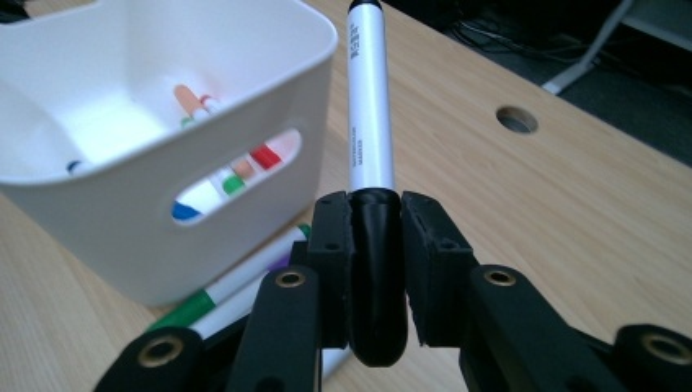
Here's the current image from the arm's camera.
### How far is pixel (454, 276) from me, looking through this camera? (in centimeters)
That's 7.6 centimeters.

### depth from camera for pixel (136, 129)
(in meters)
0.332 meters or so.

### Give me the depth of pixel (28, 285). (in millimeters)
About 241 millimeters from the camera.

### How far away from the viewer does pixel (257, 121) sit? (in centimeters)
Roughly 17.2 centimeters.

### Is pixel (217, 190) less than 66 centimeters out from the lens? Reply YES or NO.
YES

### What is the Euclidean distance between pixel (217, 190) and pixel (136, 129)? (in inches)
About 4.6 inches apart.

